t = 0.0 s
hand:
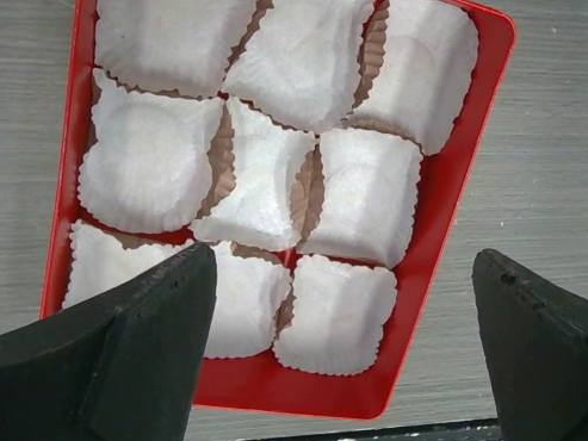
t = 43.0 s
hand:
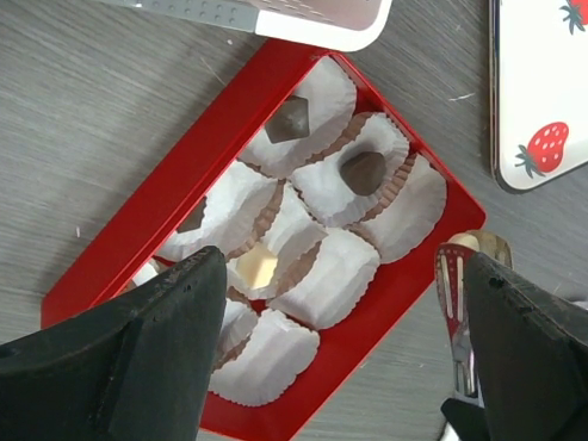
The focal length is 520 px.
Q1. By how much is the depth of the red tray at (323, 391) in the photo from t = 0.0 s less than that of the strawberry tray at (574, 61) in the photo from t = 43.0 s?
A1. 4.5 in

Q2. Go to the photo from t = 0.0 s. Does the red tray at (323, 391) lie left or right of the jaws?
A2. left

